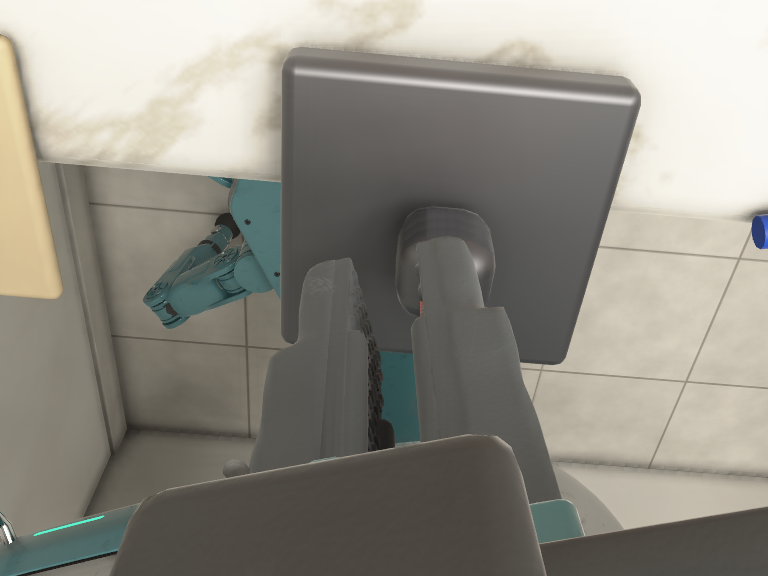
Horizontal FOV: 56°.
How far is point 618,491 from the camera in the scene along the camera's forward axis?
1.555 metres

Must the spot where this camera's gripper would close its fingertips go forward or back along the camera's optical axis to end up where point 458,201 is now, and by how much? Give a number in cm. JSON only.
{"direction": "forward", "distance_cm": 7.6}

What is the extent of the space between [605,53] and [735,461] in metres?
1.621

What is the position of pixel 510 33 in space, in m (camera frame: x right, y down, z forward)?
(0.039, -0.079, 0.221)

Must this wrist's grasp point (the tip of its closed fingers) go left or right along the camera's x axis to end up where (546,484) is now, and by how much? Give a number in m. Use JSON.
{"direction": "right", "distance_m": 0.017}

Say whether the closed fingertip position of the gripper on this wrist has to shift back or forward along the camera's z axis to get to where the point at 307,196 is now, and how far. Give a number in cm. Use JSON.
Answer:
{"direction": "forward", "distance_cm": 7.7}

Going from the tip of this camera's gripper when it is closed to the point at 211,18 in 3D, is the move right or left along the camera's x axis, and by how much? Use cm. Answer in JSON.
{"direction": "left", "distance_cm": 5.6}

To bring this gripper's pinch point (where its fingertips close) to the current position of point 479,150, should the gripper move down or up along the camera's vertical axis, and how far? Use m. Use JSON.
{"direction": "up", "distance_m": 0.046}

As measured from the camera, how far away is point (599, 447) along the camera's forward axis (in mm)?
1588

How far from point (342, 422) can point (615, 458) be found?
1.628 meters

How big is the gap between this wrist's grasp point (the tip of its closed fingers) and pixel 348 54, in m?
0.096

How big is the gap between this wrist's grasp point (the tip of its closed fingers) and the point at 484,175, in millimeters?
86

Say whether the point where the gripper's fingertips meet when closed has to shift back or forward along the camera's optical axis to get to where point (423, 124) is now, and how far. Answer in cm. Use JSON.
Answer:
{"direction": "forward", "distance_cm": 6.2}

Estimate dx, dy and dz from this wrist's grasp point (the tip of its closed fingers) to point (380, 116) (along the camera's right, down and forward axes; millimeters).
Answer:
(-4, -55, 60)

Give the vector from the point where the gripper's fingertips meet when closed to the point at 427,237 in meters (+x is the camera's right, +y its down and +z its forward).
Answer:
(0.010, -0.018, 0.055)

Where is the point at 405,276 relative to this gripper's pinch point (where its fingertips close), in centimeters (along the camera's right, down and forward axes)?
(0.4, -0.7, 5.7)

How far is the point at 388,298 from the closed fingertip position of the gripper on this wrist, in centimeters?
9.9

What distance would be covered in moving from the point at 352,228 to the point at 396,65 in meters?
0.056

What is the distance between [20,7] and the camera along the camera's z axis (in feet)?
0.723

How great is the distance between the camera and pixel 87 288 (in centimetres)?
129.1
